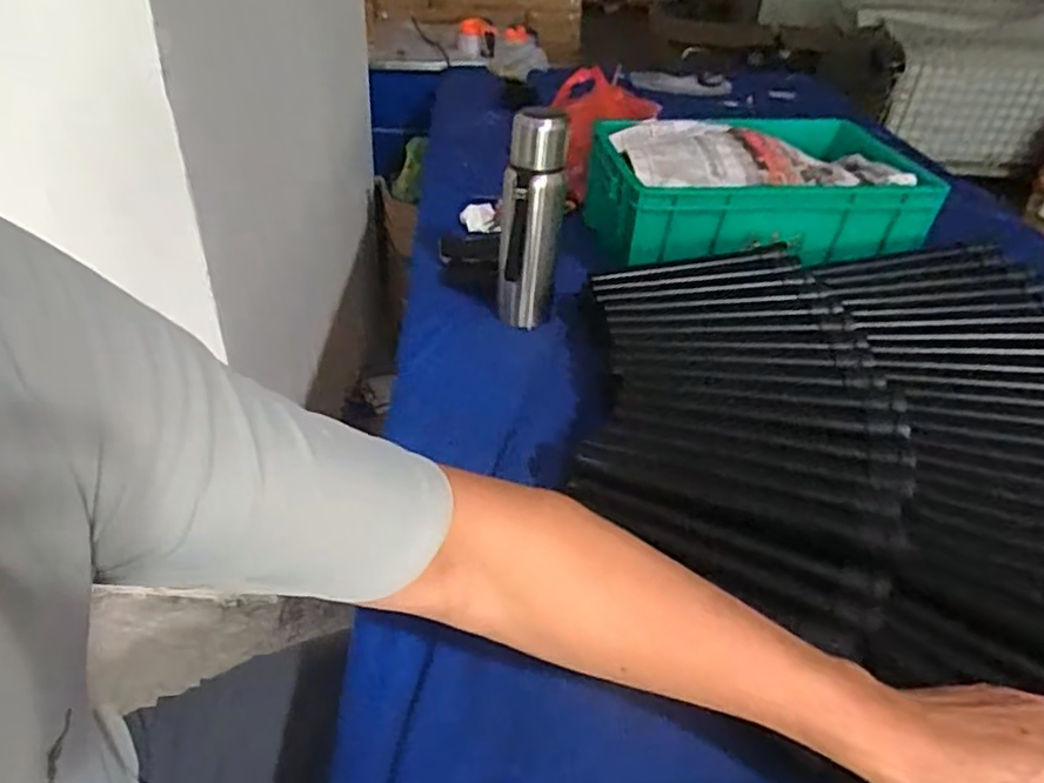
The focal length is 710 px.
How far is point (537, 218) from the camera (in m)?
0.801
